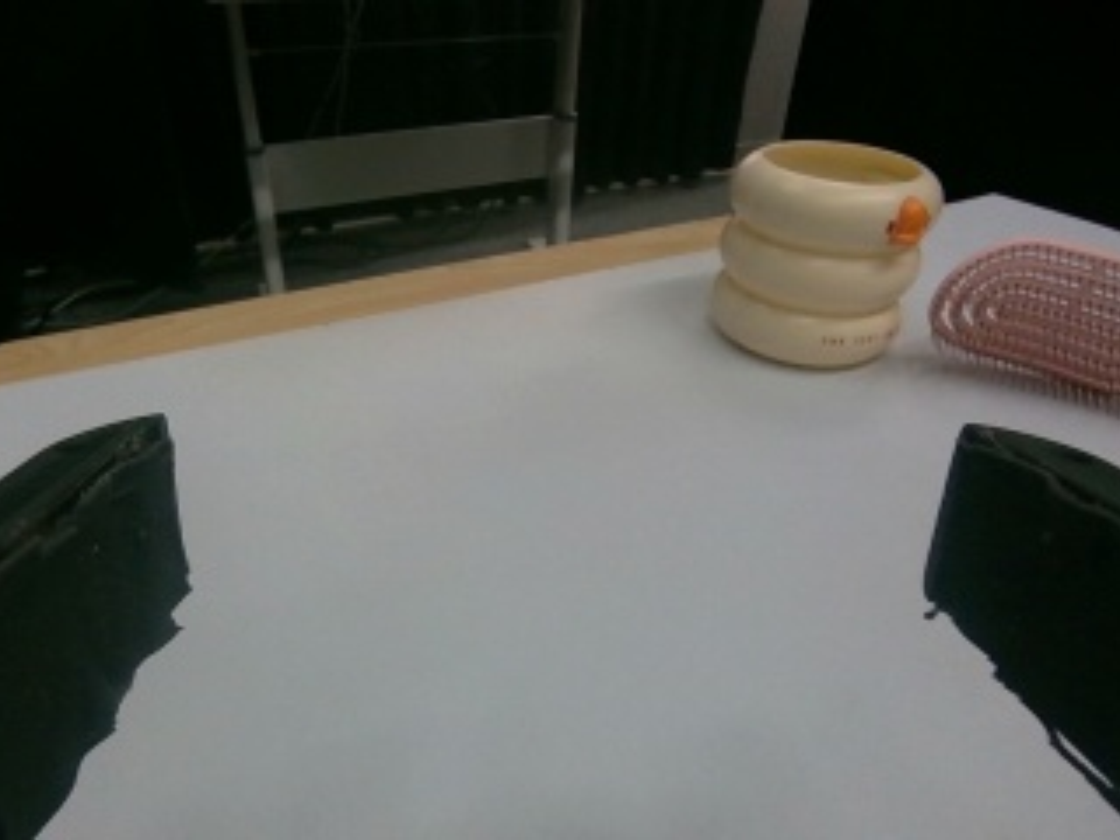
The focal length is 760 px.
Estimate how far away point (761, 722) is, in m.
0.231
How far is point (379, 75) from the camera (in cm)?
187.7
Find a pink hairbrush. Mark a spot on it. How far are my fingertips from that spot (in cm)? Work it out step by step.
Where the fingertips would meet: at (552, 465), depth ~ 11.2 cm
Pink hairbrush: at (1058, 313), depth ~ 36.8 cm
Forward = object depth - fingertip depth = 36.8 - 11.2 = 25.6 cm
Right of the fingertips ~ 27.3 cm
Down from the fingertips ~ -5.9 cm
Total distance = sqrt(forward**2 + right**2 + down**2) = sqrt(25.6**2 + 27.3**2 + (-5.9)**2) = 37.9 cm
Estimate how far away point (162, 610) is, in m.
0.084
